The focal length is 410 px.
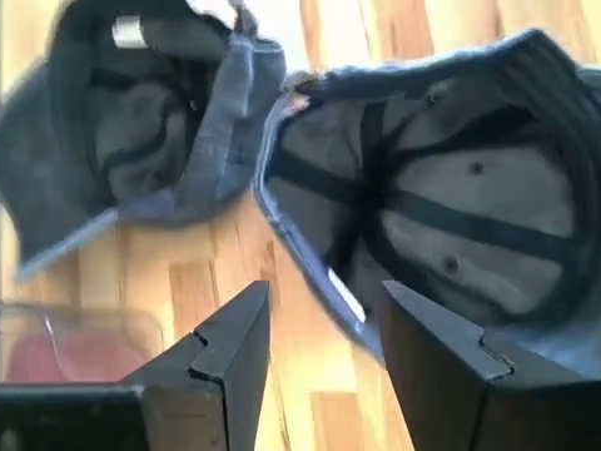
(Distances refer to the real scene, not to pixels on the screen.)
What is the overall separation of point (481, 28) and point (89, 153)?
31.0cm

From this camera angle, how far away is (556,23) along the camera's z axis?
0.840 feet

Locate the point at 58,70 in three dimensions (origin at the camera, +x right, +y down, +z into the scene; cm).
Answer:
(-18.4, -11.8, 30.2)

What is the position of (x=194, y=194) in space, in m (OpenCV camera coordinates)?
(-0.065, -0.019, 0.250)

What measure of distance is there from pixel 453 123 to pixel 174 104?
19.8 cm

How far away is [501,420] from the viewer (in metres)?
0.055

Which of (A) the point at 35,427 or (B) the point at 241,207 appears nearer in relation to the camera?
(A) the point at 35,427

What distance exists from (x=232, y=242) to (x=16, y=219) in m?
0.206

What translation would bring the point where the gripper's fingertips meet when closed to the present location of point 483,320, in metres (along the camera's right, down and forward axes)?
(0.098, 0.036, 0.127)

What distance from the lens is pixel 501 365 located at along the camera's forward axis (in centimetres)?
6.3

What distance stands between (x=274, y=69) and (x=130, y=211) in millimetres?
129

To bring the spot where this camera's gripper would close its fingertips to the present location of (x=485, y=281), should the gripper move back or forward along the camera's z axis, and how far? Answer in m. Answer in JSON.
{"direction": "forward", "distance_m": 0.131}

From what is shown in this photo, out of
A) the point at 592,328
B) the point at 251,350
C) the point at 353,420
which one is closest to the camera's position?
the point at 251,350

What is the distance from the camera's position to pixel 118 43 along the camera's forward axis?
1.004 feet

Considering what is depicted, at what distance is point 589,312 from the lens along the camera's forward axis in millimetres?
220

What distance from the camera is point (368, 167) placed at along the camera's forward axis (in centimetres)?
26.4

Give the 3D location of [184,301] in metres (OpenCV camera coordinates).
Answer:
(-0.088, 0.057, 0.305)

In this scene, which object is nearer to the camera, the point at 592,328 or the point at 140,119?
the point at 592,328

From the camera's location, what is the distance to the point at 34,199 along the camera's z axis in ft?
1.125

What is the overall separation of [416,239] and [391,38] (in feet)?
0.473

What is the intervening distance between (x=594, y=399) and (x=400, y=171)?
0.230 metres

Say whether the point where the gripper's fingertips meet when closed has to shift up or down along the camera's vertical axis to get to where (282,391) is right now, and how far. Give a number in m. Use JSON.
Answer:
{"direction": "down", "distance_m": 0.093}

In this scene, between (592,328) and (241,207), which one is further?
(241,207)

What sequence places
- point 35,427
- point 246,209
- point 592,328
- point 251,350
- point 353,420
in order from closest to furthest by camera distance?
point 35,427 < point 251,350 < point 592,328 < point 353,420 < point 246,209

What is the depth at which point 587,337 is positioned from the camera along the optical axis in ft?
0.708

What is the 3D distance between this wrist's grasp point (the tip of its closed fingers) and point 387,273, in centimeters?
15.6

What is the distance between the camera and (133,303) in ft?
1.042
